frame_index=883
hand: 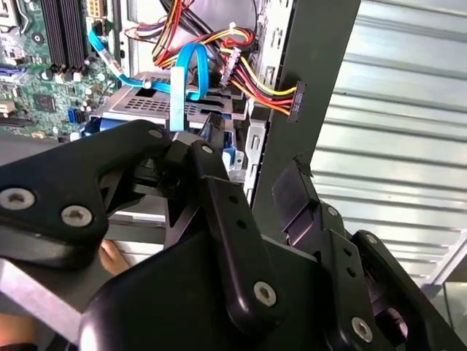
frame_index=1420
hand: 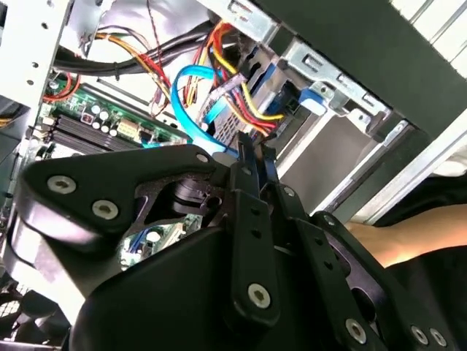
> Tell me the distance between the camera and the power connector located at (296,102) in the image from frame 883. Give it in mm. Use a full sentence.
The camera is separated from the power connector located at (296,102) in the image from frame 883 by 173mm.
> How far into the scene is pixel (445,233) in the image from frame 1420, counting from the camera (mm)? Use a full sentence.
Looking through the camera, pixel (445,233) in the image from frame 1420 is about 474mm away.
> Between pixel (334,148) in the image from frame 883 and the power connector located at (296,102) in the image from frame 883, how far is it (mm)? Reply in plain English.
Straight-line distance, the power connector located at (296,102) in the image from frame 883 to pixel (334,148) in the image from frame 883: 263mm.
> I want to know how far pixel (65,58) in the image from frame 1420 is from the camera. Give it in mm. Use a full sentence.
Pixel (65,58) in the image from frame 1420 lies at roughly 211mm from the camera.
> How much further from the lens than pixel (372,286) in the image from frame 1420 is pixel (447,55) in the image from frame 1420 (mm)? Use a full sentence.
Compared with pixel (372,286) in the image from frame 1420, pixel (447,55) in the image from frame 1420 is farther from the lens by 256mm.
